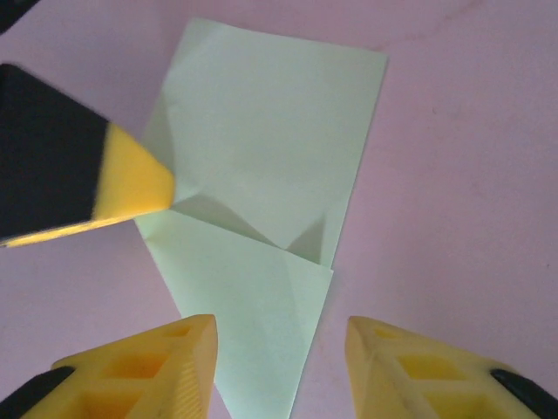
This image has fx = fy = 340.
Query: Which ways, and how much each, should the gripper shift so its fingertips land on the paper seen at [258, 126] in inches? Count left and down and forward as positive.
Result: [0.5, -1.3, 4.2]
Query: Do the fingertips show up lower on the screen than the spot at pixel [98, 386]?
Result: no
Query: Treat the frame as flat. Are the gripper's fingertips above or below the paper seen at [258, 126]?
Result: below
